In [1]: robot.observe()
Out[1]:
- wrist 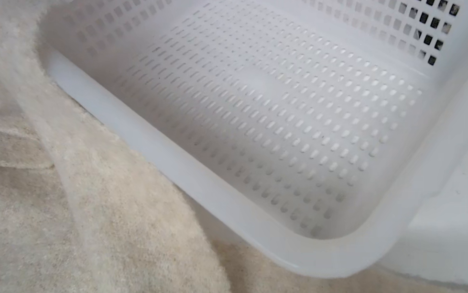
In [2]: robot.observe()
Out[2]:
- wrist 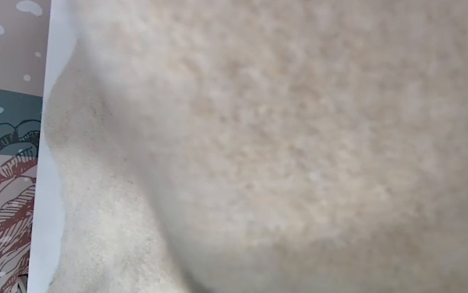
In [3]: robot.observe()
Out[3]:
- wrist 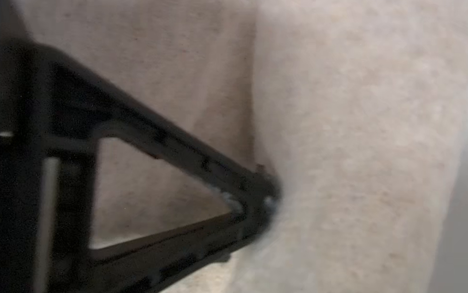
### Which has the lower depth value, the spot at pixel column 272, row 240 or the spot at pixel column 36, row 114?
The spot at pixel column 36, row 114.

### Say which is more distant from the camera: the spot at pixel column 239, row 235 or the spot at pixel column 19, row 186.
The spot at pixel column 239, row 235.

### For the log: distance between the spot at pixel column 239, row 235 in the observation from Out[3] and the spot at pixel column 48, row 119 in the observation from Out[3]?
5.9 centimetres.

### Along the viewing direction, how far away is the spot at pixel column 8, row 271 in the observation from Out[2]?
56.4 centimetres.

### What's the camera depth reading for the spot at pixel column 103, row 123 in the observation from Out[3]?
8.5 centimetres.

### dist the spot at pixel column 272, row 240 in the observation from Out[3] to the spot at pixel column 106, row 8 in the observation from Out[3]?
13.6 centimetres.

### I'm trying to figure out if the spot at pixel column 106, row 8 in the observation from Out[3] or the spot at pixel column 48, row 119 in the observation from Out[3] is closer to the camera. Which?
The spot at pixel column 48, row 119 in the observation from Out[3].

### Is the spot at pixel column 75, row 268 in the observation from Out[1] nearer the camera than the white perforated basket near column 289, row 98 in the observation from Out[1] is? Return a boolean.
True

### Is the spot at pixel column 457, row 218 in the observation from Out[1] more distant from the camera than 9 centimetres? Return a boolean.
True

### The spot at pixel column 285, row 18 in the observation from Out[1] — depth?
36.8 centimetres.

